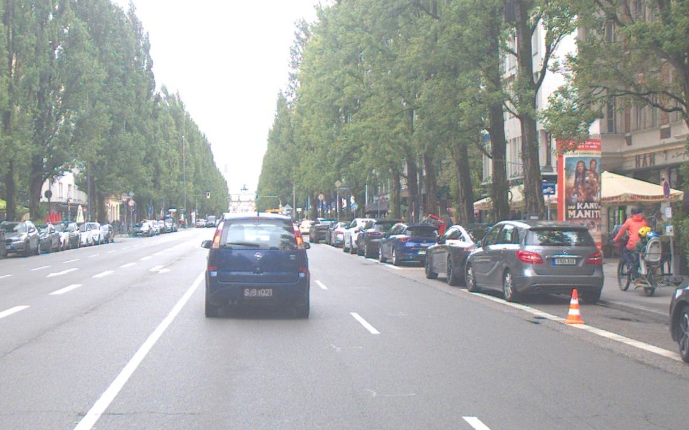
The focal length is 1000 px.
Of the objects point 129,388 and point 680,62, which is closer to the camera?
point 129,388

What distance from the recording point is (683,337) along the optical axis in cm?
1184

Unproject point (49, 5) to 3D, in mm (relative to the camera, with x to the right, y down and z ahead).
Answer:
(-20008, -13599, 66684)

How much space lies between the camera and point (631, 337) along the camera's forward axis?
13.9 m

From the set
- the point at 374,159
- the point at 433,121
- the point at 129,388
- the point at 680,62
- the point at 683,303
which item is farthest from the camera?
the point at 374,159

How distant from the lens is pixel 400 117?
57152mm

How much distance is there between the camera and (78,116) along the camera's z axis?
75.0 meters

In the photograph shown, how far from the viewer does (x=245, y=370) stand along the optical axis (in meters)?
10.3

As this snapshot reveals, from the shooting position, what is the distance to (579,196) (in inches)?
1300

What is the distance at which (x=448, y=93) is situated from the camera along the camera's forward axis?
123ft

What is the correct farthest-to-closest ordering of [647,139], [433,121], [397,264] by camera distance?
[647,139], [433,121], [397,264]

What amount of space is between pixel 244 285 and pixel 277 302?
61cm

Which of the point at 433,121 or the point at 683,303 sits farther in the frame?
the point at 433,121

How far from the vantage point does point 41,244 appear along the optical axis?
50.2m

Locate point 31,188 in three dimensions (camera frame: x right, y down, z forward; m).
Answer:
(-23.35, -1.88, 73.41)

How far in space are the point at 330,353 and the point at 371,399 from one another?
9.39ft

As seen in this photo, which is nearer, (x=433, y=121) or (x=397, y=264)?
(x=397, y=264)

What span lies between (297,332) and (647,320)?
20.4ft

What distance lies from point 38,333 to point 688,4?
1627cm

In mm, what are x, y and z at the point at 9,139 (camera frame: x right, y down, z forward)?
(-18269, -3934, 53443)

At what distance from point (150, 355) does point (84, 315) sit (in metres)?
5.11

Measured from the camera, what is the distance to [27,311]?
16702 millimetres

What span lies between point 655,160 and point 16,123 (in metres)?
36.8
